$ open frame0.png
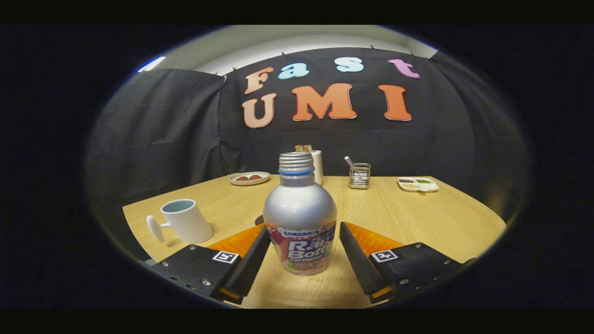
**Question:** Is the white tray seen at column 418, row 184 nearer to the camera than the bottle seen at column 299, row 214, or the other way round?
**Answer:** the bottle

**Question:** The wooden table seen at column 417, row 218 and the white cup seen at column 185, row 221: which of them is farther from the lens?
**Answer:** the wooden table

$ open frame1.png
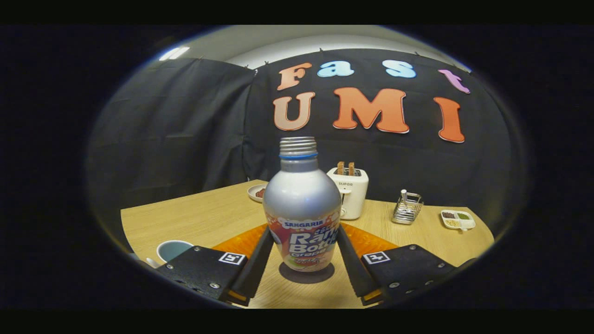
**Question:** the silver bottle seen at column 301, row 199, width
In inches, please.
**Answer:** approximately 2.4 inches

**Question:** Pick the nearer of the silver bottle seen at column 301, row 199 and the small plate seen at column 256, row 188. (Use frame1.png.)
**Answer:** the silver bottle

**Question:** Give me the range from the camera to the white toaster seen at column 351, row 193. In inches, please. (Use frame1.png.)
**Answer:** approximately 17.2 inches

